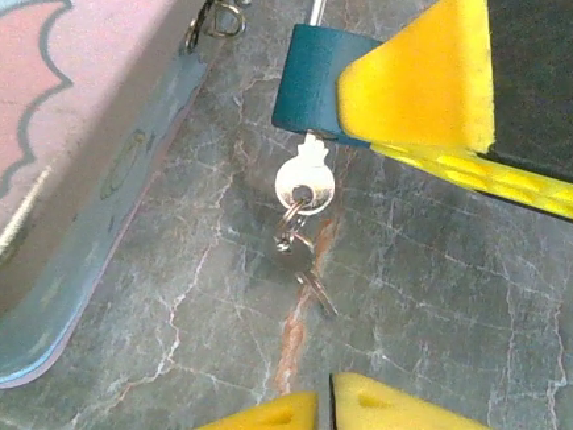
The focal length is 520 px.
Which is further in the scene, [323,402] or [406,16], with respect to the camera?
[406,16]

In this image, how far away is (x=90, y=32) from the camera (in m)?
0.07

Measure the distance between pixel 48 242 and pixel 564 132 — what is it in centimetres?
8.0

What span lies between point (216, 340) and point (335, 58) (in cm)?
7.5

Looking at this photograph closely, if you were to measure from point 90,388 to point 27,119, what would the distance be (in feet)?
0.26

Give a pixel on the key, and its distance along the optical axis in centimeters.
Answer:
[304,184], 12.7 centimeters

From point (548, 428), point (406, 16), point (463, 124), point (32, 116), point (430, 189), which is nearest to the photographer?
point (32, 116)

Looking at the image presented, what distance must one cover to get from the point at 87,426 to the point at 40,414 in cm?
1.0

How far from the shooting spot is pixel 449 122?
3.73 inches

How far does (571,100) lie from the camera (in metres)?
0.08

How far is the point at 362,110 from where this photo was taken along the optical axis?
0.11 metres

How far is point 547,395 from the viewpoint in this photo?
5.98 inches

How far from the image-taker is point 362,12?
0.650ft

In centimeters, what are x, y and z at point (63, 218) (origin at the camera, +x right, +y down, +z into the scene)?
(-2.9, 0.0, 6.8)

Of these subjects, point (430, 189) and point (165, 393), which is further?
point (430, 189)

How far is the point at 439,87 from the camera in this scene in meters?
0.10

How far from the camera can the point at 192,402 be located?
125mm

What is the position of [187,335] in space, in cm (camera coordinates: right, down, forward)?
(-2.5, 3.0, 13.1)
